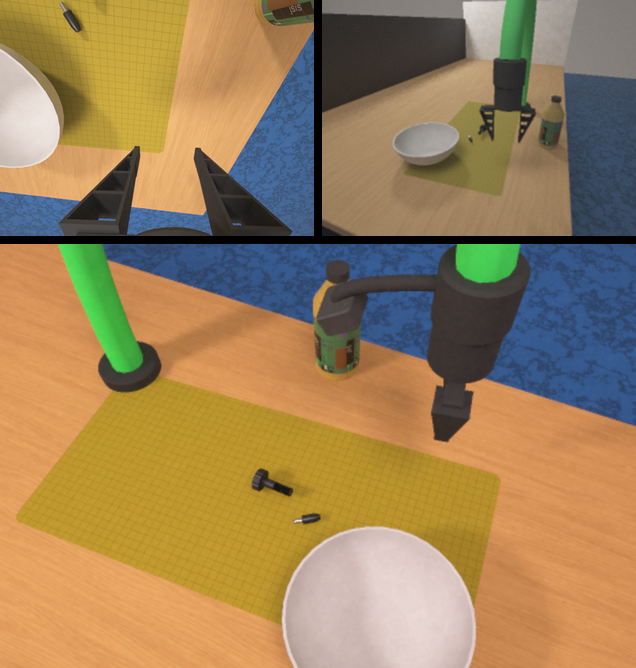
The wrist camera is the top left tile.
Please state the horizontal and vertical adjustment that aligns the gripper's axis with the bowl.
left 0.235 m, up 0.005 m

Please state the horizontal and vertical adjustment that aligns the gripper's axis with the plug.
left 0.120 m, up 0.138 m

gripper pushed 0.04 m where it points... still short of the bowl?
yes

